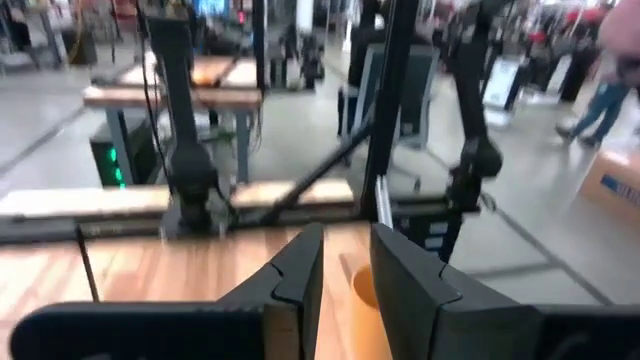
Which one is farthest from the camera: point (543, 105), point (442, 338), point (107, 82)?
point (543, 105)

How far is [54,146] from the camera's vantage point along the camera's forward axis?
263.3 cm

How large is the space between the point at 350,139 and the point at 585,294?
178.4cm

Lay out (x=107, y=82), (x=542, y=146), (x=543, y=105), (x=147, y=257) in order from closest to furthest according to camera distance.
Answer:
(x=147, y=257), (x=107, y=82), (x=542, y=146), (x=543, y=105)

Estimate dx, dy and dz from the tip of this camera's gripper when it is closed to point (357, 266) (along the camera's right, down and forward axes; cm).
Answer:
(5.5, 13.4, 48.6)

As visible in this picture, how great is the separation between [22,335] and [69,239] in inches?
28.71

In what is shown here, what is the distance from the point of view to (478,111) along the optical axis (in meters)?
0.704

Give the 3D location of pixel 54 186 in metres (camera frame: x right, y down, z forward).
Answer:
(-1.784, 0.023, 2.134)

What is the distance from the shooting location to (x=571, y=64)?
172.23 inches

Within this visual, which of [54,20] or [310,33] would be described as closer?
[310,33]

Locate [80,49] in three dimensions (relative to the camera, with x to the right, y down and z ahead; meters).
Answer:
(-3.163, -1.748, 4.190)

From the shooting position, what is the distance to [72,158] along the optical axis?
2485mm

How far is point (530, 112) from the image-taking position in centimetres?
458.1

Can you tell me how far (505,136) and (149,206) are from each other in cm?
394.1

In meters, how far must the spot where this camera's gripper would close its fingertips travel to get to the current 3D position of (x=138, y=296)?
0.522

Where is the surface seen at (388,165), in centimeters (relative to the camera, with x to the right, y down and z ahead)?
(13.1, -3.5, 64.4)

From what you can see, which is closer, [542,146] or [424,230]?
[424,230]

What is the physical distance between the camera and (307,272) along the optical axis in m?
0.071

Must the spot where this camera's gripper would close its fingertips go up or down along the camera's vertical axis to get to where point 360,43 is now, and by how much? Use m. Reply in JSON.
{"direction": "up", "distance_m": 0.986}

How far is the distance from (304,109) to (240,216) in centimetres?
322.7

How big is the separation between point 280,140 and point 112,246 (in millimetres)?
2402

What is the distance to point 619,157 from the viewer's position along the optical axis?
2.415 m

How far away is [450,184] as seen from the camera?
78.9cm

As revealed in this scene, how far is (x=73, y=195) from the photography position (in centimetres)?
72.6

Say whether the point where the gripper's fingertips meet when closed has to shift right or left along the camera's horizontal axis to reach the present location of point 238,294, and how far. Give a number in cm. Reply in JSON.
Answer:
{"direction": "left", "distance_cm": 2.6}

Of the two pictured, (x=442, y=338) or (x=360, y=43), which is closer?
(x=442, y=338)

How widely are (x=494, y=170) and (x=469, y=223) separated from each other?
159.1cm
